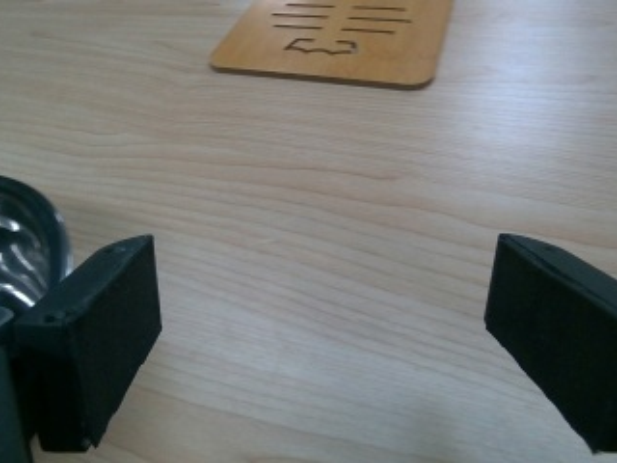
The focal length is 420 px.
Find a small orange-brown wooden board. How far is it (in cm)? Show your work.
Pixel: (367, 43)
Opposite edges: (220, 44), (440, 44)
Span in the image = 440 - 220 = 220 px
True span ~ 13.9 cm
Depth = focal length * true span / span in the image = 420 * 13.9 / 220 = 26.5 cm
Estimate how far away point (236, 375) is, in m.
0.147
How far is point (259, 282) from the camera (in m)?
0.168
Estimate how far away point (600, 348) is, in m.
0.067
